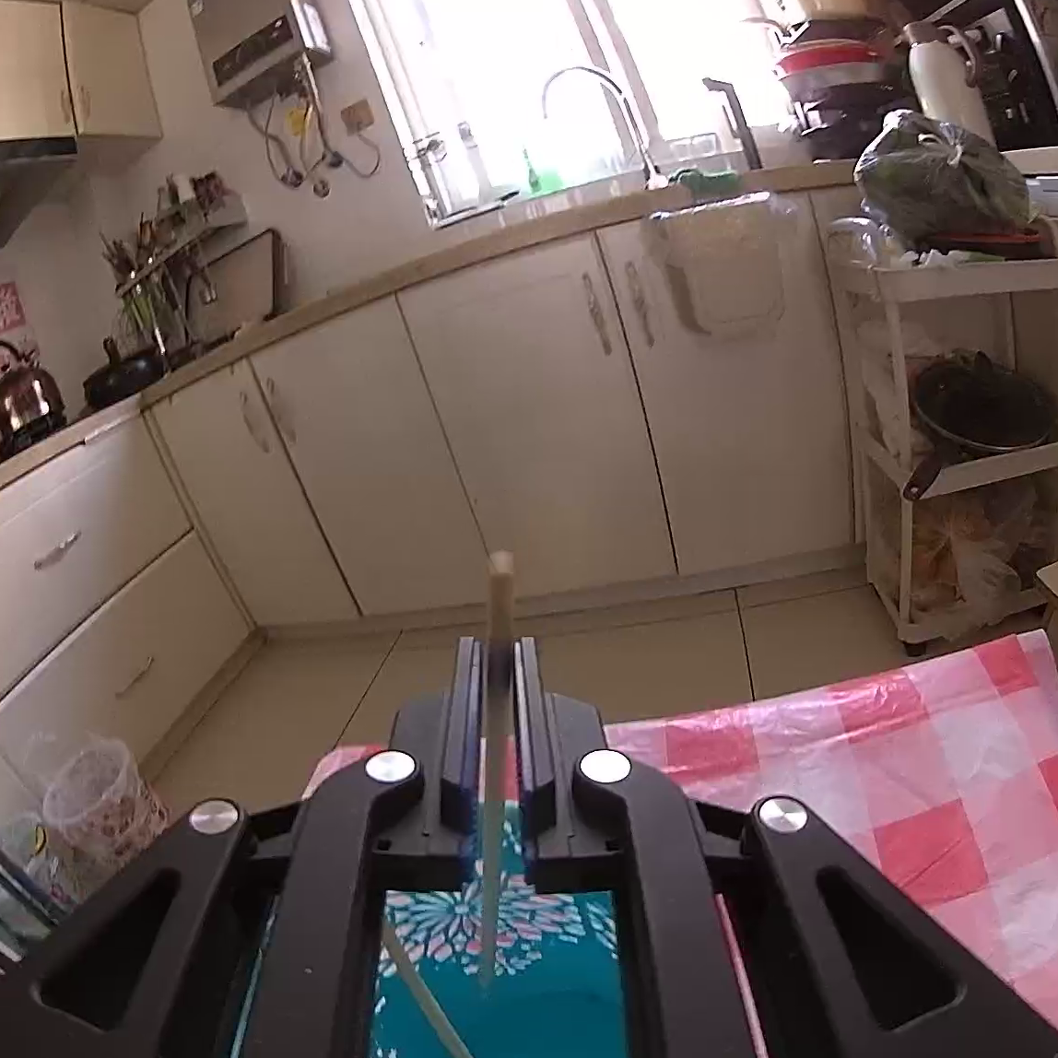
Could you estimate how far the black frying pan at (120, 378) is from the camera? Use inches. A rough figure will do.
48 inches
